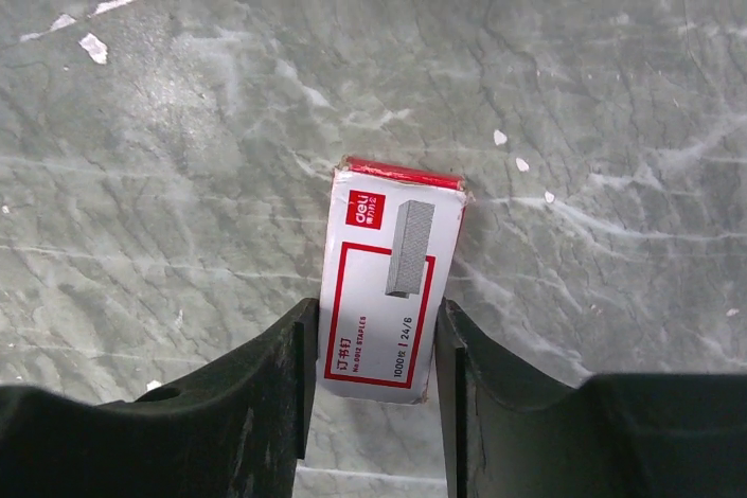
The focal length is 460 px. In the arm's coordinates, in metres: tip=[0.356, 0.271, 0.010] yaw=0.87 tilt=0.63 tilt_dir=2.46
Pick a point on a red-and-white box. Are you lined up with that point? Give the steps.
Red-and-white box: pixel (396, 206)
Where the gripper would land, going straight down: (379, 309)
Error right in the image ≈ 0.005 m
Error up in the image ≈ 0.036 m
Image right, in the arm's axes = (cos(yaw), sin(yaw)) = (cos(0.87), sin(0.87)) = (0.645, 0.764)
Image up, in the arm's axes = (-sin(yaw), cos(yaw)) = (-0.764, 0.645)
Move = error right × image right + error up × image up = 0.005 × (0.645, 0.764) + 0.036 × (-0.764, 0.645) = (-0.024, 0.027) m
Goal = tip + move = (0.356, 0.271) + (-0.024, 0.027) = (0.332, 0.298) m
Distance to move = √((-0.024)² + 0.027²) = 0.036 m
Lined up (within 0.02 m)? 0.036 ≥ 0.02, so no
